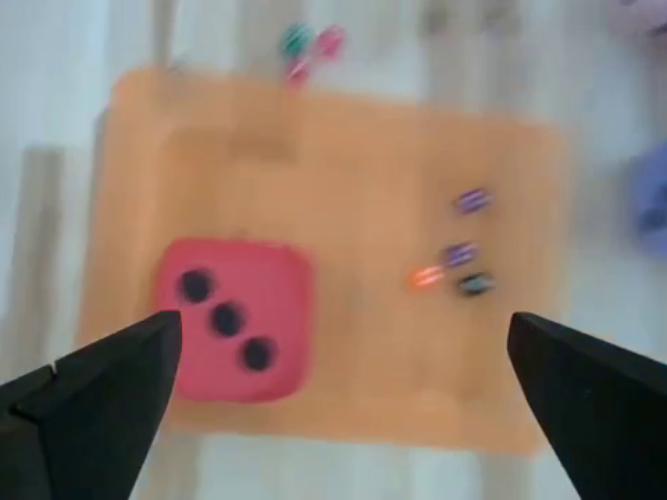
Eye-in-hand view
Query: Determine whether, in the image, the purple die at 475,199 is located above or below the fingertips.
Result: Above.
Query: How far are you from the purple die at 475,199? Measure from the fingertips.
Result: Approx. 23.5 cm.
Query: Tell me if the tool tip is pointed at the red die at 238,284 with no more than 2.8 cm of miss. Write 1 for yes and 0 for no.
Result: 0
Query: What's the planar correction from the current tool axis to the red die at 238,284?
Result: 4.3 cm to the left, 3.5 cm down.
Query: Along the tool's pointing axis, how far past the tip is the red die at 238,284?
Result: Approx. 10.2 cm.
